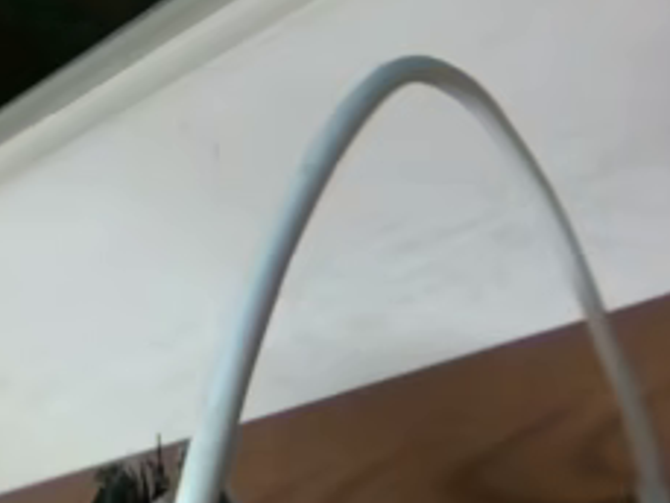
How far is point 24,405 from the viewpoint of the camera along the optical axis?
0.885 metres

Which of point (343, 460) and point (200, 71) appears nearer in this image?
point (200, 71)

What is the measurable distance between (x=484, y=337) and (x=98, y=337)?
0.312m

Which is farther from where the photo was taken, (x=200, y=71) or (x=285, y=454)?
(x=285, y=454)

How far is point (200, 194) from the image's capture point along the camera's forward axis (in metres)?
0.646

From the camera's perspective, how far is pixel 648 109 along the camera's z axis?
590 mm

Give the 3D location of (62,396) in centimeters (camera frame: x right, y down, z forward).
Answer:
(-25.5, 13.7, 86.7)

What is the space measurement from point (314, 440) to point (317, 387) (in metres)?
0.045

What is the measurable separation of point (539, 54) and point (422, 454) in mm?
342

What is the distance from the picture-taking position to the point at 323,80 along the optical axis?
1.859 ft

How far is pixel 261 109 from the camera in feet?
1.919

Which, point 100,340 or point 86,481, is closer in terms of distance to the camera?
point 100,340

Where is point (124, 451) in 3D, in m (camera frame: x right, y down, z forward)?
(-0.214, 0.203, 0.948)

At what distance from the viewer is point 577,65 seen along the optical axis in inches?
22.18

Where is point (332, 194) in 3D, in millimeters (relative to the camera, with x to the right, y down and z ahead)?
(-5, -38, 647)

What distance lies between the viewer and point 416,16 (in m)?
0.532

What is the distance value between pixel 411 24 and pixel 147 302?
0.326m

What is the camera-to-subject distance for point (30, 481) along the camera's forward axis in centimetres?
101.6

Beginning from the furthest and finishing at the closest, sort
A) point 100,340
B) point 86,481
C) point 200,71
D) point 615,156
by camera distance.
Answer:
point 86,481 → point 100,340 → point 615,156 → point 200,71

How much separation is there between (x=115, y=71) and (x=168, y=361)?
322 mm

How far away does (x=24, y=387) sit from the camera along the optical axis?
855 millimetres

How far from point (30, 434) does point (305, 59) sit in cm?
55.9

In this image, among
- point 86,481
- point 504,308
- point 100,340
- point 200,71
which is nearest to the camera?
point 200,71
